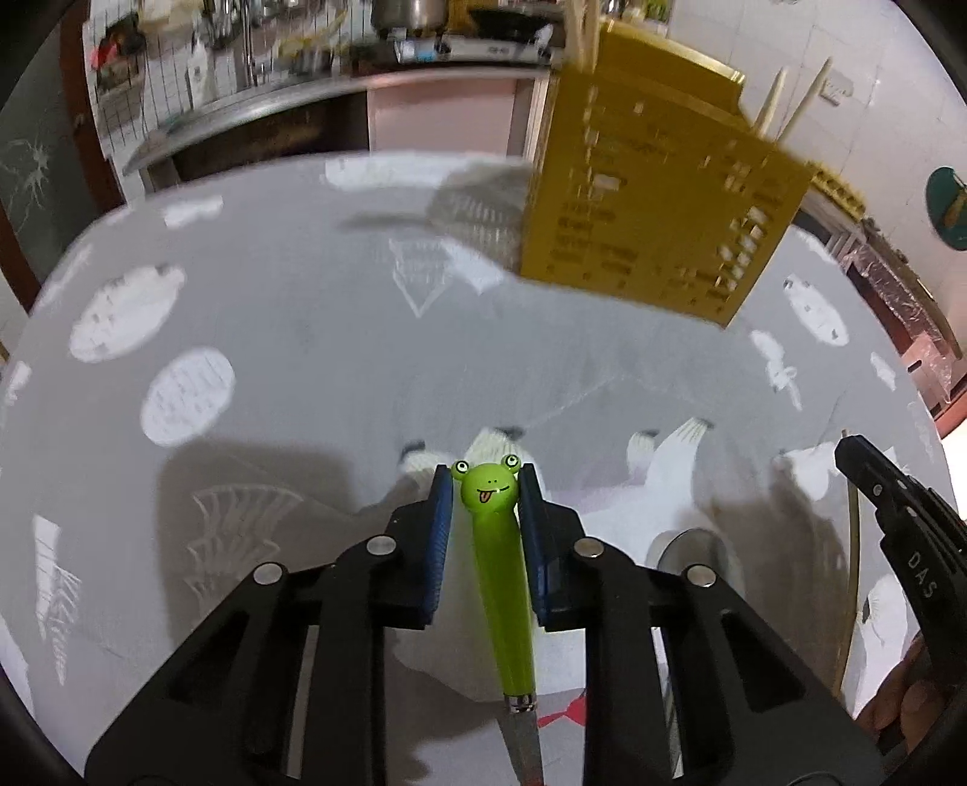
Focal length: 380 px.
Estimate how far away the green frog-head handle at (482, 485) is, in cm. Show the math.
Actual size ≈ 1.7 cm
Endpoints: (461, 488), (516, 482)
Size in the image = √((516 - 461)² + (488 - 482)²) = 55 px
Depth = focal length × actual size / size in the image = 380 × 1.7 / 55 = 11.7 cm
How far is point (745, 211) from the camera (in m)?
0.151
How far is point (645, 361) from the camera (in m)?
0.188
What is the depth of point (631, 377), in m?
0.181
